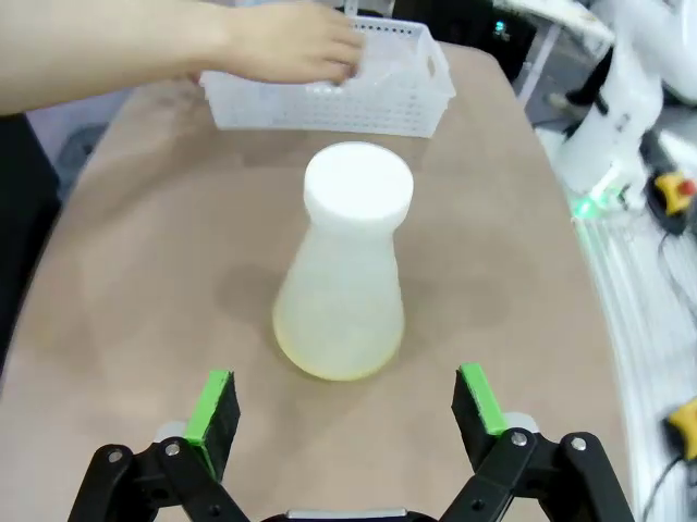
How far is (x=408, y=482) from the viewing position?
258 mm

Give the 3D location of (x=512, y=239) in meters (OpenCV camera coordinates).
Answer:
(0.174, -0.029, 0.390)

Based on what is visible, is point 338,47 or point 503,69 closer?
point 338,47

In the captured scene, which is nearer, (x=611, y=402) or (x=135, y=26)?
(x=135, y=26)

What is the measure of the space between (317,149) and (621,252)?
54.9 centimetres

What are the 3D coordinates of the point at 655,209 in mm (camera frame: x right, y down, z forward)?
(632, -120, 629)

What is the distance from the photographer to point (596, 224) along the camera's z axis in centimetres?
60.6

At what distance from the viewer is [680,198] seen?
60.5 centimetres

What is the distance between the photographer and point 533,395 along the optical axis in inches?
11.79

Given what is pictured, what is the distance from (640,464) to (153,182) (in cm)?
71.7

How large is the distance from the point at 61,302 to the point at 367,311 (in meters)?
0.297

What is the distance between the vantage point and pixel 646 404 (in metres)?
0.431

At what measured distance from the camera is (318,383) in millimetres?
296

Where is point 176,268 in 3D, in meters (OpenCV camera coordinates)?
(-0.157, 0.000, 0.340)

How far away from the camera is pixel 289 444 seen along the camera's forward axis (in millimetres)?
269

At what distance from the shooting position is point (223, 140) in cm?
43.6

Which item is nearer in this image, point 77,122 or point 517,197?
point 517,197

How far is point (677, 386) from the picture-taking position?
44.4cm

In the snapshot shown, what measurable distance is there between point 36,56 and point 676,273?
956 millimetres

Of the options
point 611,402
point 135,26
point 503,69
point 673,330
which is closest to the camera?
point 135,26

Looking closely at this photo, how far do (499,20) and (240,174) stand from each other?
2.390 metres

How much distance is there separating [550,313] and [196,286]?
331 millimetres

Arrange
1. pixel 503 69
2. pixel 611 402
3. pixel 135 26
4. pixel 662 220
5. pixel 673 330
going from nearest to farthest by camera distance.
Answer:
pixel 135 26
pixel 611 402
pixel 673 330
pixel 662 220
pixel 503 69
